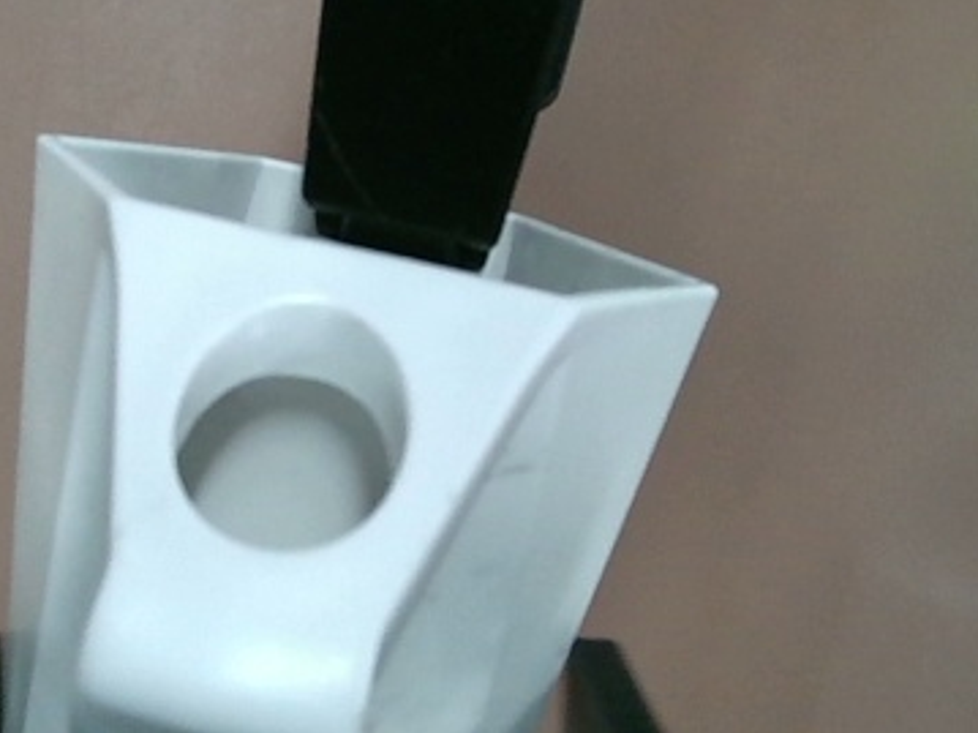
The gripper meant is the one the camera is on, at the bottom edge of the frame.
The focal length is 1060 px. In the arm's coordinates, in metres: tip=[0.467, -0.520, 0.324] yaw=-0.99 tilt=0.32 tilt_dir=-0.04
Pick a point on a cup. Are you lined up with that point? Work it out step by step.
Cup: pixel (317, 600)
Spot straight below the gripper: (282, 710)
Gap right in the picture ~ -0.006 m, ignoring height (the point only appears right of the landing spot because of the viewpoint)
Gap up in the picture ~ 0.024 m
Picture right, in the arm's axes = (cos(yaw), sin(yaw)) = (cos(-0.99), sin(-0.99)) = (0.549, -0.836)
Picture up, in the arm's axes = (-sin(yaw), cos(yaw)) = (0.836, 0.549)
Move = gap right * picture right + gap up * picture up = -0.006 * (0.549, -0.836) + 0.024 * (0.836, 0.549) = (0.017, 0.018) m
Target = tip + move = (0.467, -0.520) + (0.017, 0.018) = (0.484, -0.502) m
Distance to move = sqrt(0.017**2 + 0.018**2) = 0.025 m
Lined up (within 0.02 m)? 0.025 >= 0.02, so no
